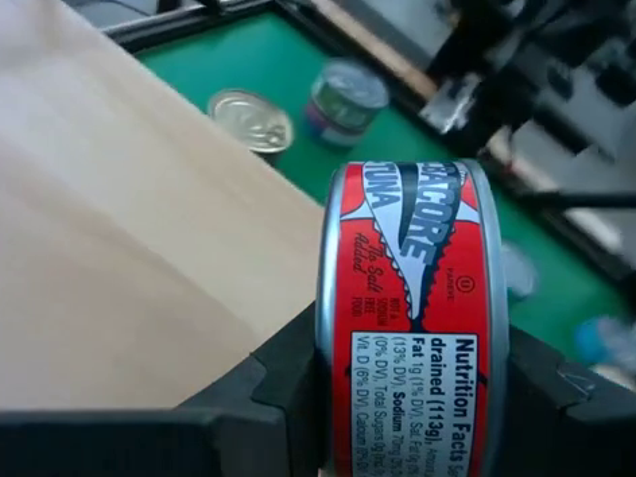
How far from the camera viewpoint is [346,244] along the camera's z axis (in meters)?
0.081

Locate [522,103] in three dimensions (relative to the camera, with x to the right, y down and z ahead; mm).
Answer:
(287, -191, 592)

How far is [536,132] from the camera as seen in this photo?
0.901 meters

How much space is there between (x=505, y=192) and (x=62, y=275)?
2.074ft

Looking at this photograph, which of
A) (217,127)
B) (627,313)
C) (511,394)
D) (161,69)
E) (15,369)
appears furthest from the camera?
(627,313)

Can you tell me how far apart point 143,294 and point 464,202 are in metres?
0.144

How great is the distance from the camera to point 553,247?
25.30 inches

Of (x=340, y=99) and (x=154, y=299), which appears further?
(x=340, y=99)

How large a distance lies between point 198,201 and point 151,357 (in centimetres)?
7.9

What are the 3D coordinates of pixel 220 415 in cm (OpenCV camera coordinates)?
(-0.8, 1.5, 3.8)

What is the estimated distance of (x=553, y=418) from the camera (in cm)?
5.8

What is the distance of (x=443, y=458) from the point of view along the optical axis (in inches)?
3.00

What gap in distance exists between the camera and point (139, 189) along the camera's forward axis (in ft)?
0.678

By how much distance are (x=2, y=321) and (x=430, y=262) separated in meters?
0.150

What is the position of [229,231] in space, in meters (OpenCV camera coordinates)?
(-0.042, -0.004, 0.217)

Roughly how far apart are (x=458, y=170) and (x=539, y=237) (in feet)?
2.065

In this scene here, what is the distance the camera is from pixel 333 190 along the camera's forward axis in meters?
0.092

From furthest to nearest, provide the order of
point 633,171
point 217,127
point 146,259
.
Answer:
1. point 633,171
2. point 217,127
3. point 146,259

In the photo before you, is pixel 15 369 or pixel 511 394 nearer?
pixel 511 394

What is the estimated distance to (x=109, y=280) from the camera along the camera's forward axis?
17.9 cm

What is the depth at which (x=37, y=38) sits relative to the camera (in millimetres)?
231

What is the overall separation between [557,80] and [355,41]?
1.782 feet

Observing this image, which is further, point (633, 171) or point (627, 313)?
point (633, 171)
